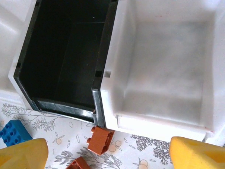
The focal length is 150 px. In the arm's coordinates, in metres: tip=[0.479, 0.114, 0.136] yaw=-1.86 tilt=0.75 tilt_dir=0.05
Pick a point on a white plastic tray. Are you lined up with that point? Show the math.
White plastic tray: at (161, 67)
Going straight down, the gripper lands at: (133, 136)
Offset right in the picture ≈ 0.047 m
Offset up in the picture ≈ 0.093 m
Picture right, in the arm's axes = (cos(yaw), sin(yaw)) = (cos(-1.86), sin(-1.86)) = (-0.285, -0.958)
Picture up, in the arm's axes = (-sin(yaw), cos(yaw)) = (0.958, -0.285)
Move = offset right × picture right + offset up × picture up = 0.047 × (-0.285, -0.958) + 0.093 × (0.958, -0.285) = (0.076, -0.072) m
New position = tip + move = (0.479, 0.114) + (0.076, -0.072) = (0.555, 0.042) m
Length of the move = √(0.076² + (-0.072)²) = 0.105 m
Lined up (within 0.02 m)? 0.105 ≥ 0.02, so no
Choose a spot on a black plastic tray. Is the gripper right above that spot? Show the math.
Black plastic tray: at (67, 63)
Going straight down, the gripper lands at: (133, 136)
Offset right in the picture ≈ -0.106 m
Offset up in the picture ≈ 0.121 m
Picture right, in the arm's axes = (cos(yaw), sin(yaw)) = (cos(-1.86), sin(-1.86)) = (-0.285, -0.958)
Picture up, in the arm's axes = (-sin(yaw), cos(yaw)) = (0.958, -0.285)
Move = offset right × picture right + offset up × picture up = -0.106 × (-0.285, -0.958) + 0.121 × (0.958, -0.285) = (0.146, 0.067) m
New position = tip + move = (0.479, 0.114) + (0.146, 0.067) = (0.625, 0.181) m
Length of the move = √(0.146² + 0.067²) = 0.161 m
Lined up (within 0.02 m)? 0.161 ≥ 0.02, so no
